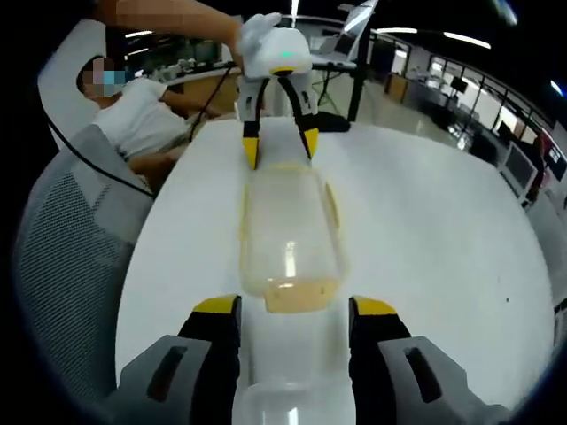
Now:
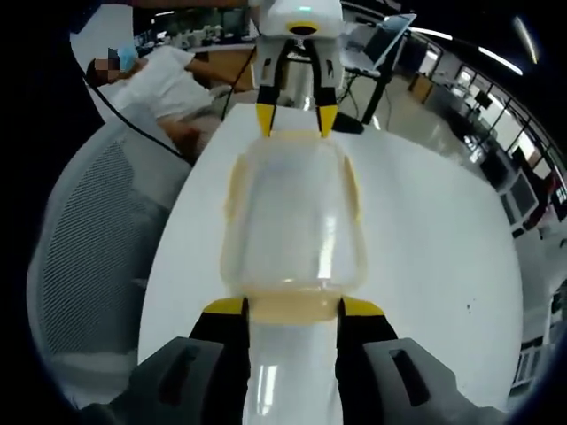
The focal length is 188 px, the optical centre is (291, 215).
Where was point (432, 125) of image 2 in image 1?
[415, 121]
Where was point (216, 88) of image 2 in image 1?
[192, 117]
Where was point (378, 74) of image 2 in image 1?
[354, 66]
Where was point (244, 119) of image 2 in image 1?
[215, 138]
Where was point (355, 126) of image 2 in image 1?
[342, 125]
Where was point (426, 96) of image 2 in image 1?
[403, 95]
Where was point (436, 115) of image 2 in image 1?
[416, 111]
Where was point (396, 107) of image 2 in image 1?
[376, 111]
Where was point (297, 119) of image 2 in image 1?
[273, 127]
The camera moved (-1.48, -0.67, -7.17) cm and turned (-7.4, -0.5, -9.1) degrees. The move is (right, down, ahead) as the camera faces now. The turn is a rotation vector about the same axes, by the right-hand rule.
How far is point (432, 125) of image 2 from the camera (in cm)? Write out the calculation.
Same point in image 1: (415, 121)
Lens distortion: too large to triangulate
Estimated depth ≈ 259.6 cm
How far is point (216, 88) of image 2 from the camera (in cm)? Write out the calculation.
Same point in image 1: (192, 117)
Lens distortion: too large to triangulate
Estimated depth ≈ 79.9 cm
